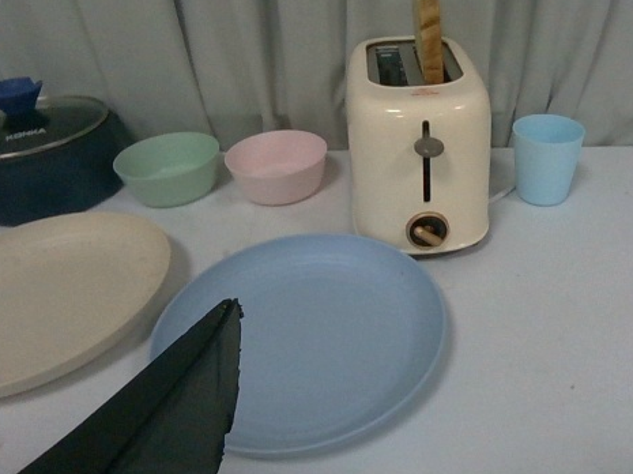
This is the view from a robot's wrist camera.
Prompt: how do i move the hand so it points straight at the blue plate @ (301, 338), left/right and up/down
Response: 8.6 cm to the left, 25.9 cm down.

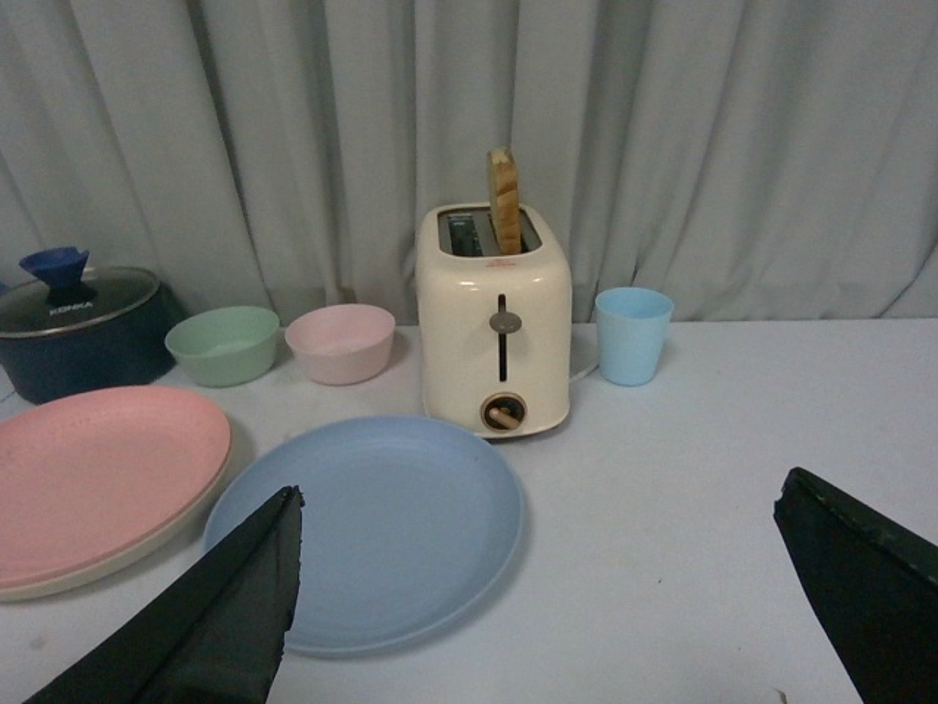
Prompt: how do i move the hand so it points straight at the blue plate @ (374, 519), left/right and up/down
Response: 8.1 cm to the left, 25.8 cm down.

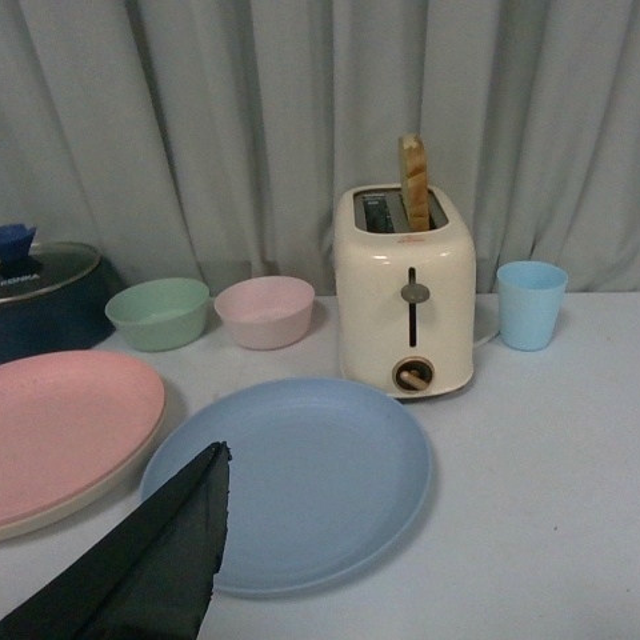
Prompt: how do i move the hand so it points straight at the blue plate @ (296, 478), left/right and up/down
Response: 7.9 cm to the left, 25.8 cm down.

